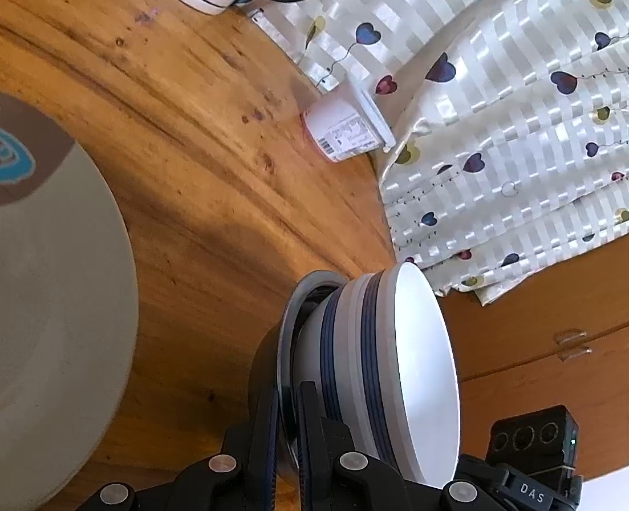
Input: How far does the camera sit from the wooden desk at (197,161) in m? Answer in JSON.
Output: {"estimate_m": 0.232}
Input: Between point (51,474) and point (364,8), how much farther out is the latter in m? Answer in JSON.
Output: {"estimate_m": 0.449}
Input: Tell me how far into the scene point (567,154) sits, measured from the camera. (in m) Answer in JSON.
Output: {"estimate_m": 0.756}
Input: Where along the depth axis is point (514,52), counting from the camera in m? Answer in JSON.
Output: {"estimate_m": 0.492}
